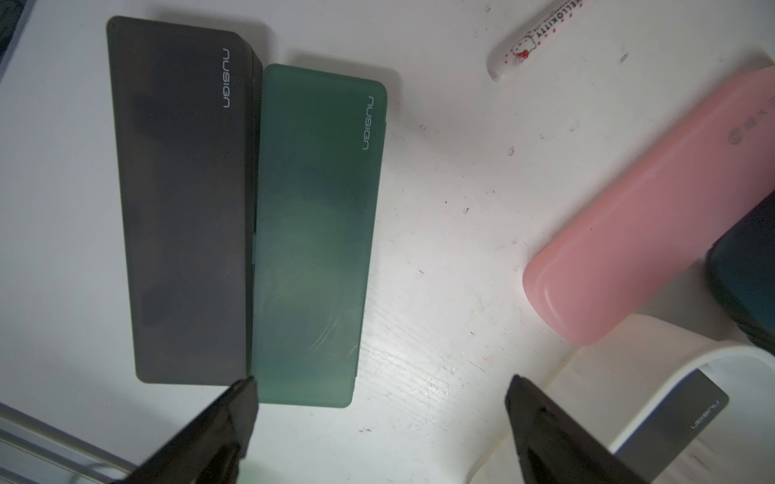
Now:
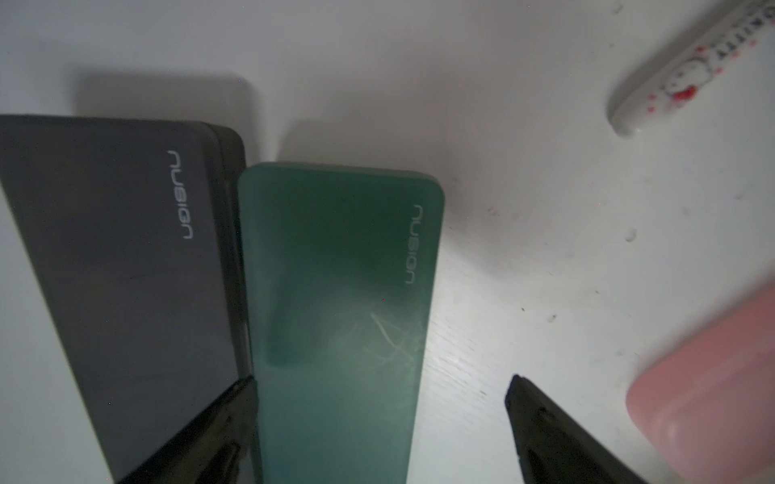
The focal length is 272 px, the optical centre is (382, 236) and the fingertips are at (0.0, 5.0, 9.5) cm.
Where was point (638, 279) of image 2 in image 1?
[518, 183]
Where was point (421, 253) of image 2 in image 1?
[373, 129]
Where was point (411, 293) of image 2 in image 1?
[366, 157]
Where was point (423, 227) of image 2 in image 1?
[374, 111]
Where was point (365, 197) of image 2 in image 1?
[339, 89]
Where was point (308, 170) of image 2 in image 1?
[306, 69]
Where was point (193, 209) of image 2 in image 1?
[232, 87]
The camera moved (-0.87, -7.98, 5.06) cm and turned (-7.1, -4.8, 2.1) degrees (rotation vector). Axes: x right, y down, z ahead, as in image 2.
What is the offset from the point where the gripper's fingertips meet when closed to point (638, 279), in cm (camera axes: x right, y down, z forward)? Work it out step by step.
Match in image 1: (518, 183)
Lens distortion: small
With the camera's turn undone = (518, 183) rotated by (7.1, 4.8, -2.1) degrees = (550, 138)
Disparity in y = 138 - 279 = -141 px
Pixels from centre = 138 - 236 = -98 px
Depth = (focal length × move down - pixels from centre × move ahead) / disparity = (272 × (-7.98) - (-98) × 5.06) / (-141) = (-2170.56 - (-495.88)) / (-141) = -1674.68 / (-141) = 11.9 cm
Right of the camera ≈ 11.2 cm
Down from the camera ≈ 1.7 cm
Offset = (right, down, depth) - fingertips = (11.2, 1.7, 11.9) - (0.0, 5.0, 9.5) = (11.2, -3.3, 2.4) cm
Between the fingers? no
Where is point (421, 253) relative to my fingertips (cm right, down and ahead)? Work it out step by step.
Match in image 1: (373, 129)
Lens distortion: small, but non-square pixels can throw off triangulation
Estimated depth ≈ 9.4 cm
Right of the camera = (x - centre x) × depth / focal length = (421 - 382) × 9.4 / 272 = 1.3 cm
Down from the camera = (y - centre y) × depth / focal length = (253 - 236) × 9.4 / 272 = 0.6 cm
Offset = (right, down, depth) - fingertips = (1.3, 0.6, 9.4) - (0.0, 5.0, 9.5) = (1.3, -4.4, -0.1) cm
Between the fingers? no
